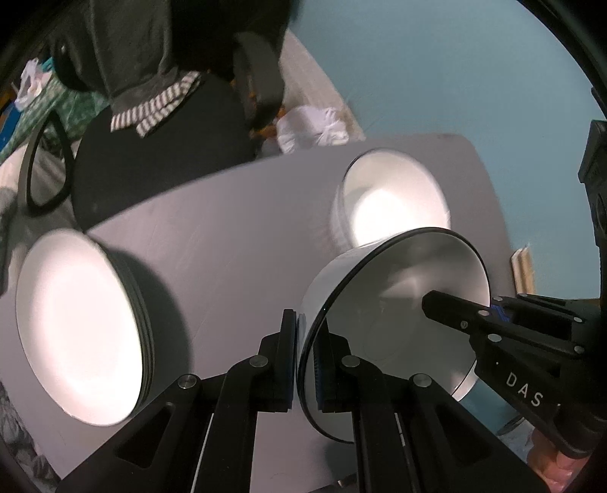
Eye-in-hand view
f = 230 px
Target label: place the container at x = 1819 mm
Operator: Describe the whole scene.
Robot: A grey table with a curved edge holds a stack of white plates or bowls on the left and two white containers on the right, the nearer one with a dark rim and black gripper fingers at it. A black chair with armrests stands beyond the table, with grey and striped cloth on it. A light blue wall is at the upper right, and white bags and other cloth items are in the background.
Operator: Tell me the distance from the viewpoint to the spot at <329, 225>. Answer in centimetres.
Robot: Close to 21.9 centimetres.
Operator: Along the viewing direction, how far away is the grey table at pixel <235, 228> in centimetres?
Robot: Looks like 20.1 centimetres.
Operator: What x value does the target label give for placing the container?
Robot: 1819 mm
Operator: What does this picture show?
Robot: A black gripper is at a white, dark-rimmed container on a grey table, with another white container and a stack of white plates or bowls nearby.
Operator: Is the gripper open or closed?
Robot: The gripper is partly open, with its fingers around the rim of the white container.
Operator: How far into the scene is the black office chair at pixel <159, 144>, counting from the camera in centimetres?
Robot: It's roughly 39.8 centimetres from the lens.
